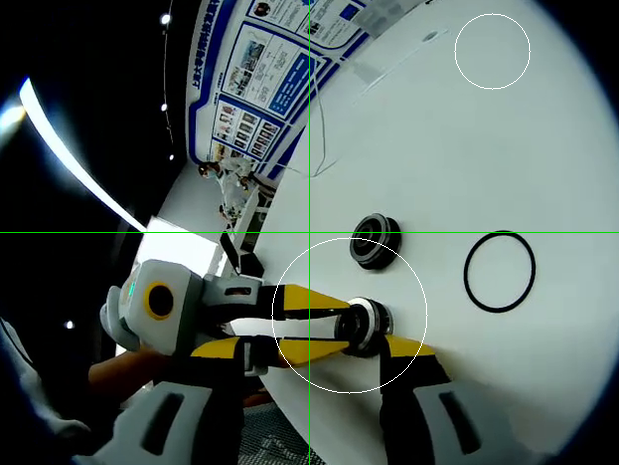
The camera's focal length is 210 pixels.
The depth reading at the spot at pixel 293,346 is 0.123 meters.
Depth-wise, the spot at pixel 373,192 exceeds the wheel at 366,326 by 0.091 meters.
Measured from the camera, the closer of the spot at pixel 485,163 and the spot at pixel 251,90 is the spot at pixel 485,163.
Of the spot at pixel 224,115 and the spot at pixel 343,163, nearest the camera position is the spot at pixel 343,163.
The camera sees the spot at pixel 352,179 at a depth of 0.268 meters.
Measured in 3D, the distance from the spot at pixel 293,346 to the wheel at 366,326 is 0.050 meters.
